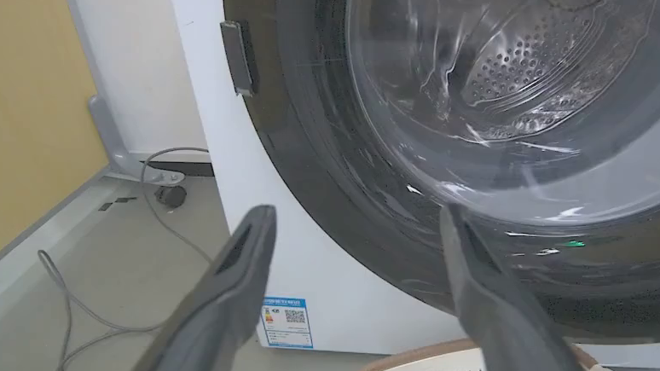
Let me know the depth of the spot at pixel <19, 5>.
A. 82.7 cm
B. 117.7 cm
A
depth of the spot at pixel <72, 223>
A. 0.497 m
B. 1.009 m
B
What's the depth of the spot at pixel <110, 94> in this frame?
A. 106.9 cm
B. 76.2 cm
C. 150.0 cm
A
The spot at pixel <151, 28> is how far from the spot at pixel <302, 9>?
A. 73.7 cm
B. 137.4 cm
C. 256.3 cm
A
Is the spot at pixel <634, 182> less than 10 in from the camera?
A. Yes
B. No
B
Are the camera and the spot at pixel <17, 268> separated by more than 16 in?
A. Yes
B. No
A
